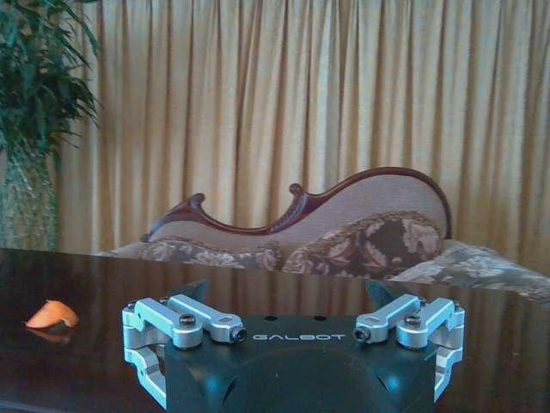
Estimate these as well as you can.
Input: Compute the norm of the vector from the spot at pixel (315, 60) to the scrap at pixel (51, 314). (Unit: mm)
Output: 2254 millimeters
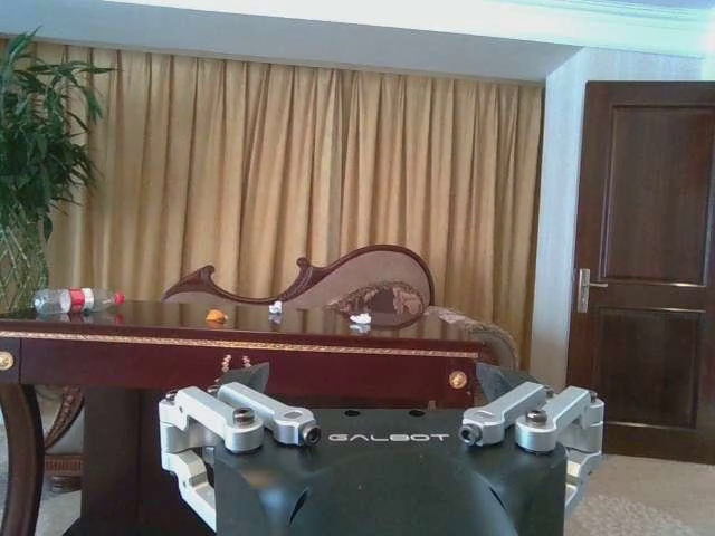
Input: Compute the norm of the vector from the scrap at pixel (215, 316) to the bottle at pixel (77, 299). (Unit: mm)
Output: 353 millimeters
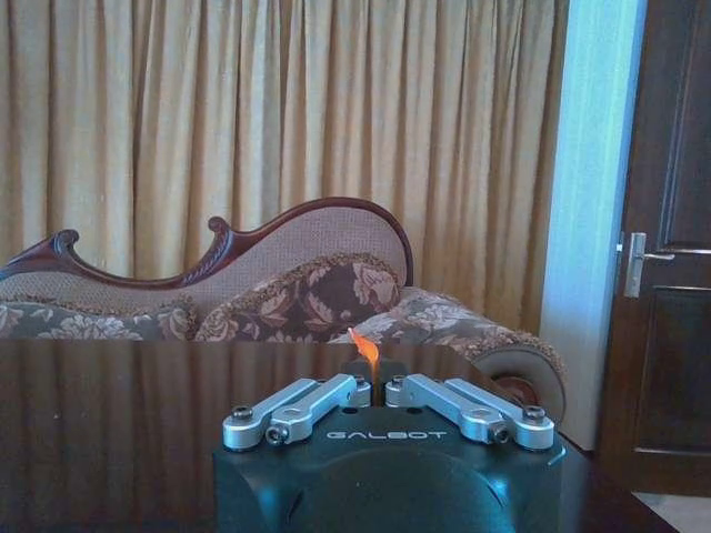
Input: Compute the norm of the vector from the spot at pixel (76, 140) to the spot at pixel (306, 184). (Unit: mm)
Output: 1130 millimeters
